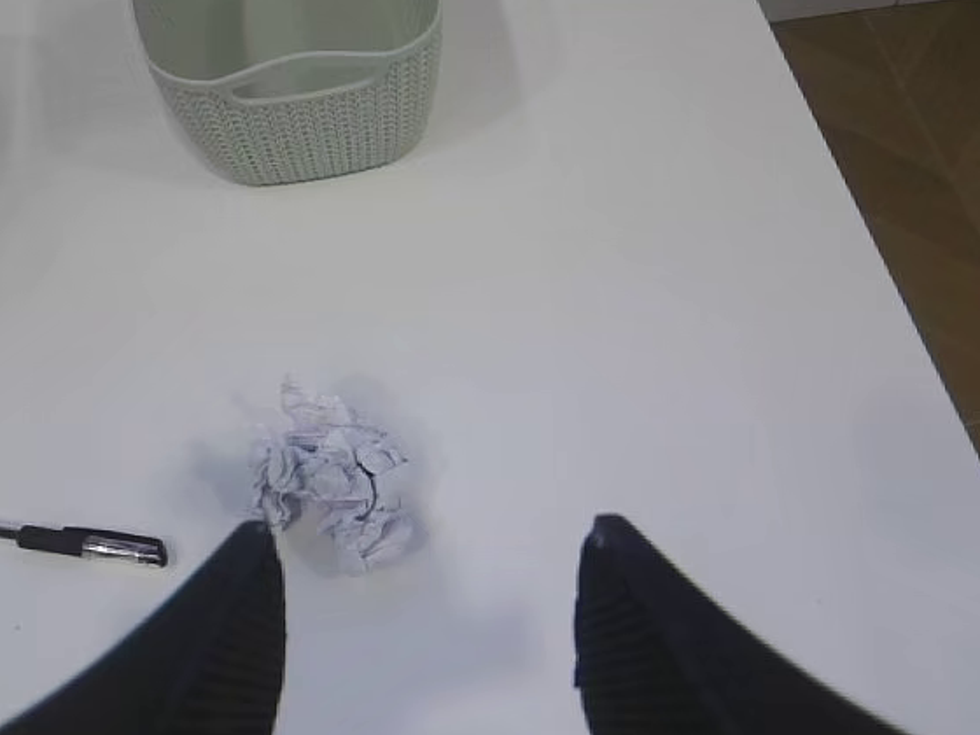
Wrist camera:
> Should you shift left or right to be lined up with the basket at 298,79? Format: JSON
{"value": "left"}
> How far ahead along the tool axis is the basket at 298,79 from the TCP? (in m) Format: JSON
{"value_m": 0.328}
